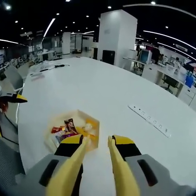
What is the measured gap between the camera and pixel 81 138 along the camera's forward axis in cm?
9.0

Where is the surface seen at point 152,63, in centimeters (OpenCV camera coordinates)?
(173.4, -108.2, 217.4)

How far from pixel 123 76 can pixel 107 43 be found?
8.139 ft

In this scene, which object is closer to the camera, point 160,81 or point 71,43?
point 160,81

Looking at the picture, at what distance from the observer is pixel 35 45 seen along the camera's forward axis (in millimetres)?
4327

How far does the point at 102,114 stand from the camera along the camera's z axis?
0.406m

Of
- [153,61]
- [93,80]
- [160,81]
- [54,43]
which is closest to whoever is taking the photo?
[93,80]

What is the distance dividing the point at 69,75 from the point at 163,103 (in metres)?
0.864

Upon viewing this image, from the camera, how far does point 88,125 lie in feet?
1.023

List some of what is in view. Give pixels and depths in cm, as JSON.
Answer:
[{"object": "flat power strip", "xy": [149, 120], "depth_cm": 37.7}, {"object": "shallow hexagonal dish", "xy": [93, 123], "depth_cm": 32.7}]

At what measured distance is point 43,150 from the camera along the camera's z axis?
0.728ft

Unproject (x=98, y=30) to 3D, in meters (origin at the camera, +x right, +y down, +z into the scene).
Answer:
(0.039, -2.818, 2.789)

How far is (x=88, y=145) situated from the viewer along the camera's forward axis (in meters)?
0.244

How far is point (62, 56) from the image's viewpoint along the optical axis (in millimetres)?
5429

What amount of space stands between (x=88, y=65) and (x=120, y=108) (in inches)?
34.73

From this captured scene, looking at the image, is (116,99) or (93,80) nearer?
(116,99)

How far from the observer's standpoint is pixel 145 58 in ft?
6.185

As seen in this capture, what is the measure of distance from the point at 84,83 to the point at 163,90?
78.8 cm
